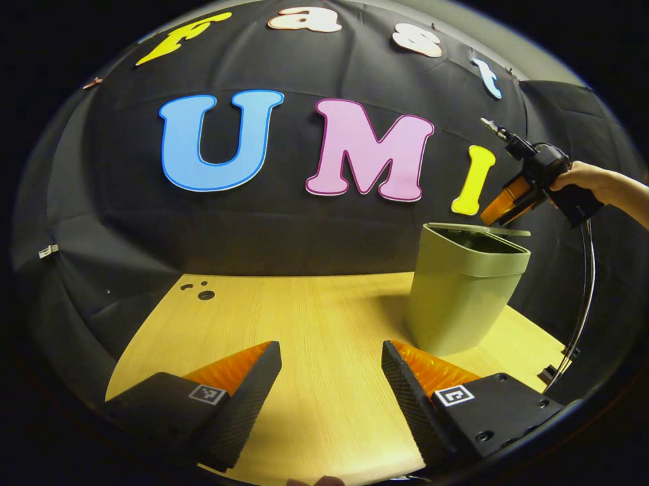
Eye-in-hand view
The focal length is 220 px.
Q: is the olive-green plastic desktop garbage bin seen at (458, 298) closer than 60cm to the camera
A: yes
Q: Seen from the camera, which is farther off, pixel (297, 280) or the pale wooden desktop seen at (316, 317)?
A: pixel (297, 280)
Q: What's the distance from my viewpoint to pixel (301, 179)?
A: 51.5cm
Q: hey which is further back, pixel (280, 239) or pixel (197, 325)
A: pixel (280, 239)
